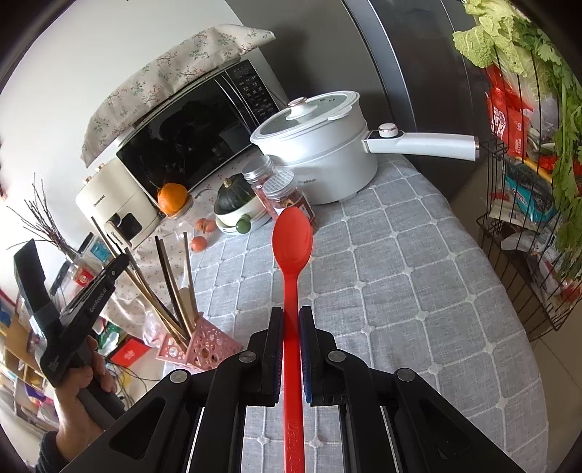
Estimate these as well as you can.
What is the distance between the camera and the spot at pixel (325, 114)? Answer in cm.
29.7 centimetres
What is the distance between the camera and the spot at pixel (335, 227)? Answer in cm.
39.3 centimetres
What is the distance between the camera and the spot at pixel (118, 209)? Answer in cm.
52.3 centimetres
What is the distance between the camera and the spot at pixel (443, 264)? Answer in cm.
25.5 centimetres
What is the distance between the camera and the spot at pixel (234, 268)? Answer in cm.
44.7 centimetres
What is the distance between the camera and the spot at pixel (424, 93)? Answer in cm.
35.7 centimetres
